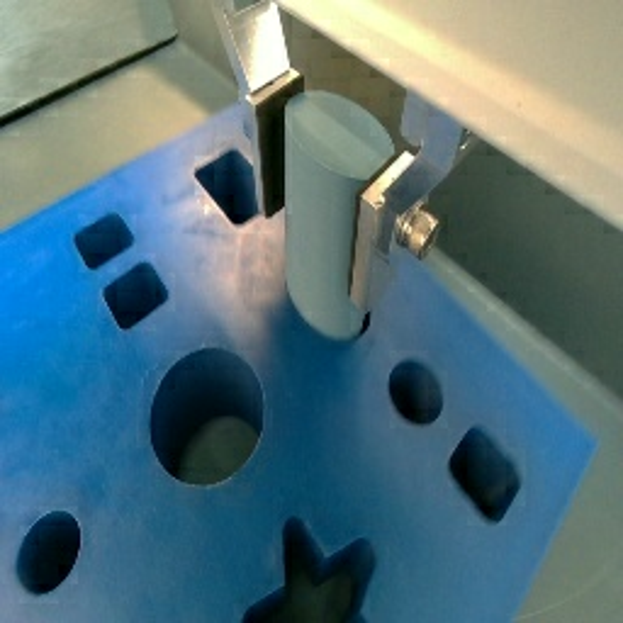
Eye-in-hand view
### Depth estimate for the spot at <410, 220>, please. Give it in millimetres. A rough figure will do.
106 millimeters

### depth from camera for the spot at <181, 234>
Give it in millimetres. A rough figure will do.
185 millimeters

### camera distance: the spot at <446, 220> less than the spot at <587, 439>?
no

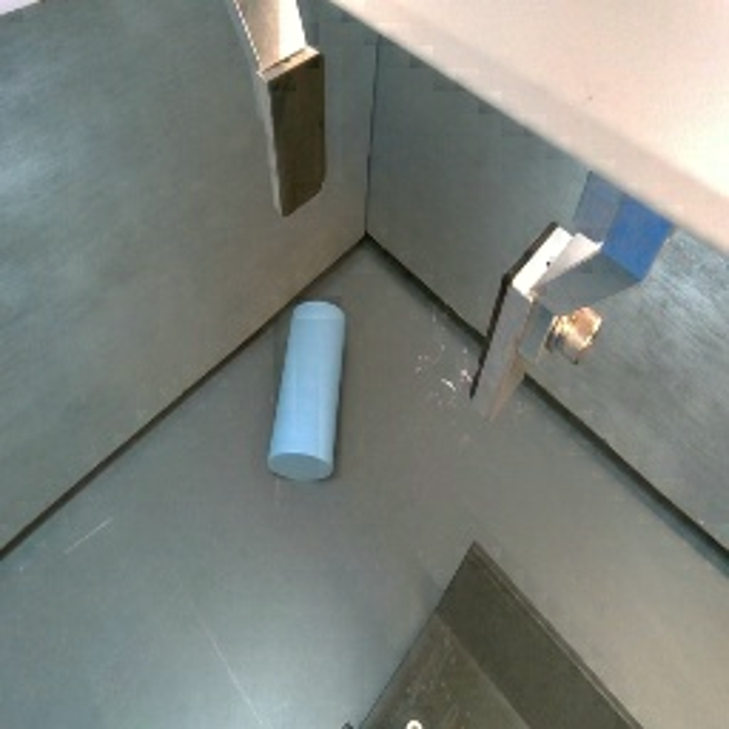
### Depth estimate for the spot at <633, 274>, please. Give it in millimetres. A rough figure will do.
88 millimeters

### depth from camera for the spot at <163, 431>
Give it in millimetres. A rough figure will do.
323 millimeters

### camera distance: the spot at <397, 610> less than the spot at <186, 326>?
yes

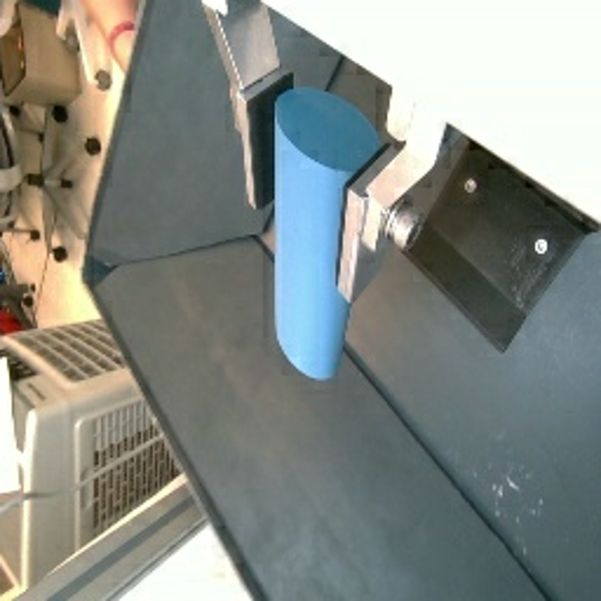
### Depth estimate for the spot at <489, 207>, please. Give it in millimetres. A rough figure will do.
352 millimeters

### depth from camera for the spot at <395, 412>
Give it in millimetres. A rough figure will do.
426 millimeters

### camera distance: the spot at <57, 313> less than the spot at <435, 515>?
no

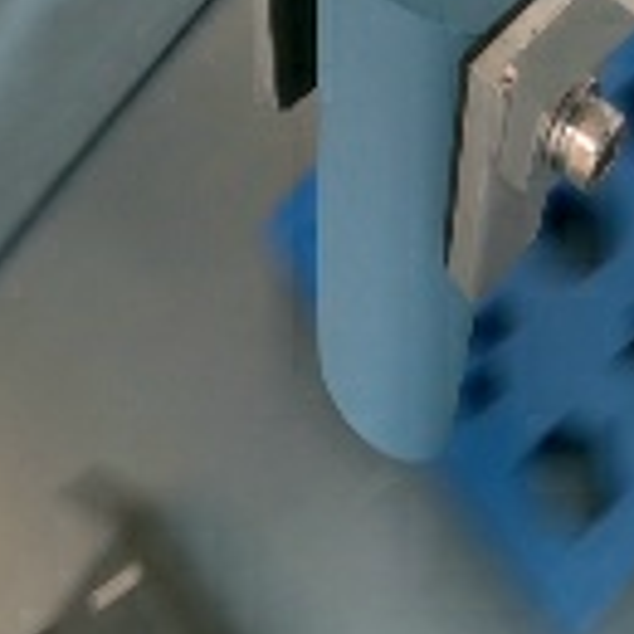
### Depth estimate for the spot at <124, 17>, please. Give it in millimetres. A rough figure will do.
511 millimeters

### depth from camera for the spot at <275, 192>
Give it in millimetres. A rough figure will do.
487 millimeters

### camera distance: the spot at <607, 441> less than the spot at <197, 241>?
yes

